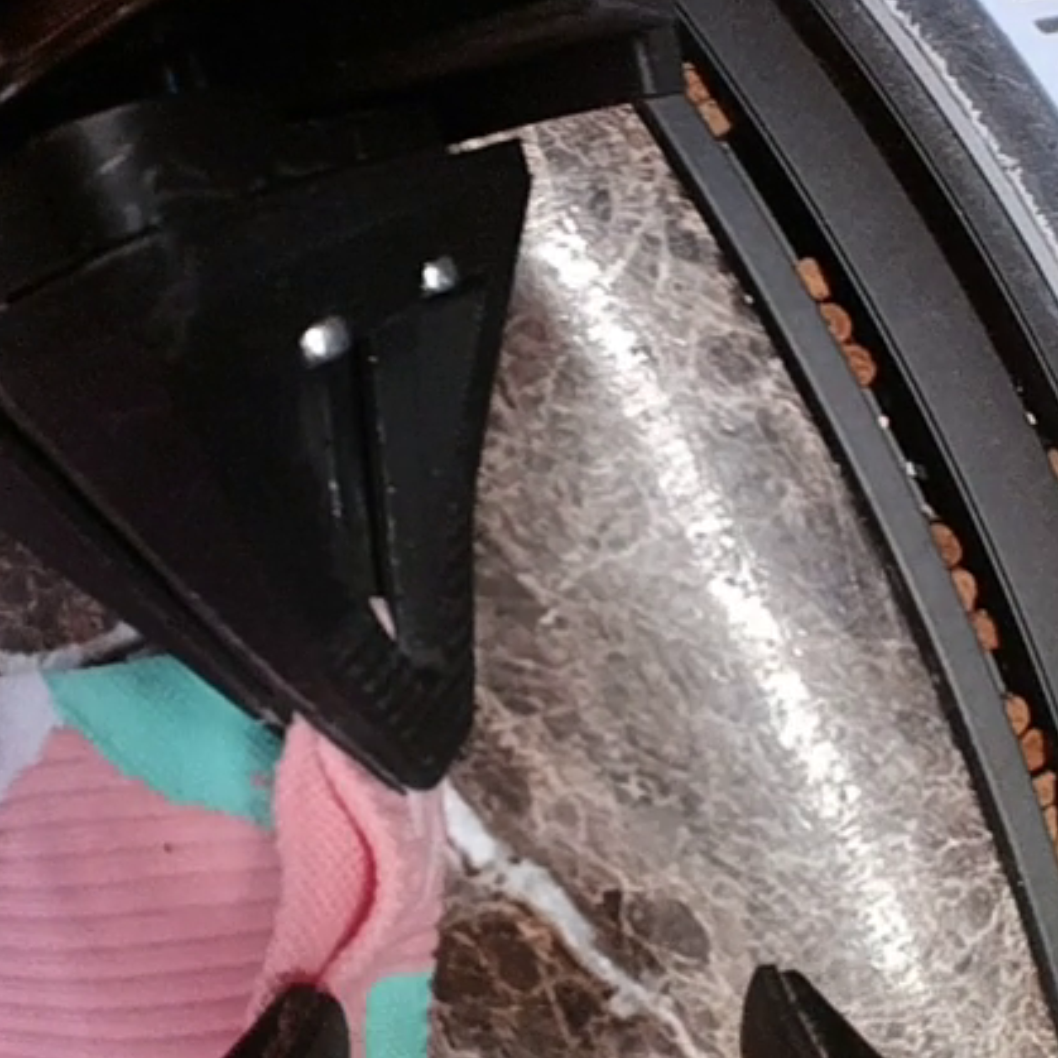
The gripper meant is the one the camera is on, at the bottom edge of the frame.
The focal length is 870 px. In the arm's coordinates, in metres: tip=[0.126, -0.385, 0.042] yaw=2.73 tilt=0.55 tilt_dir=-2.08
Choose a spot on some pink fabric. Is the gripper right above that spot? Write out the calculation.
Pink fabric: at (74, 955)
Spot straight below the gripper: (535, 945)
Error right in the picture ≈ -0.071 m
Error up in the picture ≈ -0.002 m
Picture right, in the arm's axes = (cos(yaw), sin(yaw)) = (cos(2.73), sin(2.73)) = (-0.916, 0.400)
Picture up, in the arm's axes = (-sin(yaw), cos(yaw)) = (-0.400, -0.916)
Move = error right × picture right + error up × picture up = -0.071 × (-0.916, 0.400) + (-0.002) × (-0.400, -0.916) = (0.066, -0.027) m
Target = tip + move = (0.126, -0.385) + (0.066, -0.027) = (0.192, -0.412) m
Distance to move = √(0.066² + (-0.027)²) = 0.071 m
Lined up (within 0.02 m)? 0.071 ≥ 0.02, so no
